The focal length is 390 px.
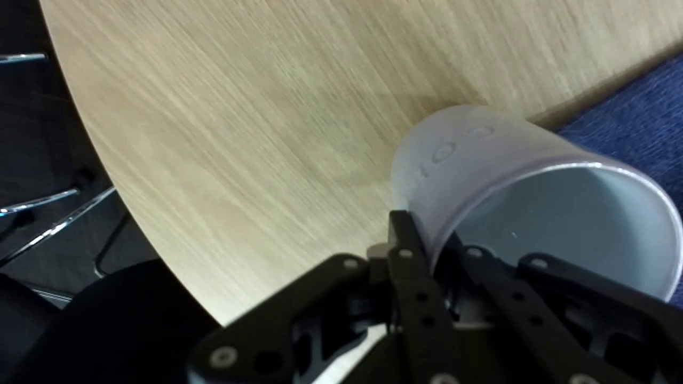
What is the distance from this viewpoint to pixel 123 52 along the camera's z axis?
269mm

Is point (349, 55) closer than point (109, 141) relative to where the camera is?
Yes

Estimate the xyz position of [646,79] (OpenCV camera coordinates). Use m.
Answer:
(0.168, -0.063, 0.218)

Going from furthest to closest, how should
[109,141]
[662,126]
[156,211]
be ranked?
[156,211], [109,141], [662,126]

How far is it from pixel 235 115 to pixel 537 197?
0.204 metres

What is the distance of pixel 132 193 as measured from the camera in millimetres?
338

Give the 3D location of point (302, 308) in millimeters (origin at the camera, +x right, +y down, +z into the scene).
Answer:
(-11, 29, 99)

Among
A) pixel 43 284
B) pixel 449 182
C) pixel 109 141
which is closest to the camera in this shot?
pixel 449 182

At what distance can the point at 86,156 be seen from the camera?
1.447 meters

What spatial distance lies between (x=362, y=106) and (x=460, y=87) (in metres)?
0.064

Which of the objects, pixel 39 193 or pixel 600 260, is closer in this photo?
pixel 600 260

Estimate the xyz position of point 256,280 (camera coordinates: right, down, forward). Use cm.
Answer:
(-8.2, 8.2, 36.8)

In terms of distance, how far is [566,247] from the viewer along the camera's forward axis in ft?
0.574

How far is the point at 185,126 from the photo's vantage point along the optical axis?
294 millimetres

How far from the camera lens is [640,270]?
142 mm

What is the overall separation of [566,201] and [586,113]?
8.5cm

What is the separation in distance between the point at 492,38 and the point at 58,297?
226.3 centimetres

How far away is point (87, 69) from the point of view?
0.280 meters

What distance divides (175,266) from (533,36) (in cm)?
35.0

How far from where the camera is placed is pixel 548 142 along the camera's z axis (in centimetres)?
13.4

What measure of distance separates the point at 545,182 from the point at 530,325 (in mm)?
127

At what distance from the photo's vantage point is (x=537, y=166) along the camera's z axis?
12.0 cm

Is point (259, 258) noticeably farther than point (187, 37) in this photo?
Yes
